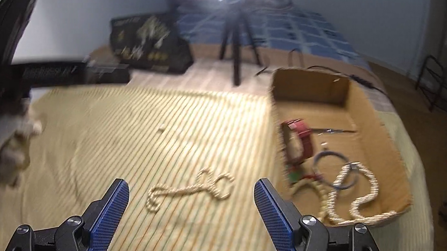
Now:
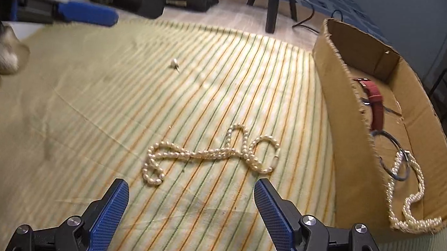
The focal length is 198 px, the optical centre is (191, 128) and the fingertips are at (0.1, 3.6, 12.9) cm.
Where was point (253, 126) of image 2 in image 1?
[215, 168]
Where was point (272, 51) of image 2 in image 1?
[234, 105]
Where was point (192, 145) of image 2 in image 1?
[175, 186]
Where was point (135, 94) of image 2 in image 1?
[136, 153]
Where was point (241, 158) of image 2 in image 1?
[207, 190]
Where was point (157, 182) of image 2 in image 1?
[156, 209]
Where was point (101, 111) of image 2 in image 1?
[114, 167]
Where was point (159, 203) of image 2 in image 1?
[158, 222]
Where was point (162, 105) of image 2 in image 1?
[155, 160]
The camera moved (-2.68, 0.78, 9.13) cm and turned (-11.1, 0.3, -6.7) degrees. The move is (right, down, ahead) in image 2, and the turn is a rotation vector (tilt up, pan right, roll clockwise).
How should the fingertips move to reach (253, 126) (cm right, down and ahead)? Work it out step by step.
Same point in image 1: (215, 168)
Lens distortion: small
Corrected for the turn = (215, 168) rotated by (11.1, -0.3, 6.7) degrees = (211, 132)
Shift in x = 211 - 253 = -42 px
Pixels from centre = 211 - 191 = 20 px
Depth = (focal length * move right - pixels from centre * move ahead) / shift = (198 * (-2.68) - 20 * 9.13) / (-42) = (-530.64 - 182.6) / (-42) = -713.24 / (-42) = 17.0 cm
Right of the camera ≈ 5.5 cm
Down from the camera ≈ -0.2 cm
Offset = (right, down, depth) - fingertips = (5.5, -0.2, 17.0) - (0.1, 3.6, 12.9) = (5.4, -3.8, 4.1) cm
Between the fingers? no
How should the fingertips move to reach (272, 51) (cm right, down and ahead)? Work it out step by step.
Same point in image 1: (234, 105)
Lens distortion: too large to triangulate
Depth ≈ 23.3 cm
Right of the camera ≈ 10.8 cm
Down from the camera ≈ -10.3 cm
Offset = (right, down, depth) - fingertips = (10.8, -10.3, 23.3) - (0.1, 3.6, 12.9) = (10.7, -13.9, 10.4) cm
Between the fingers? no
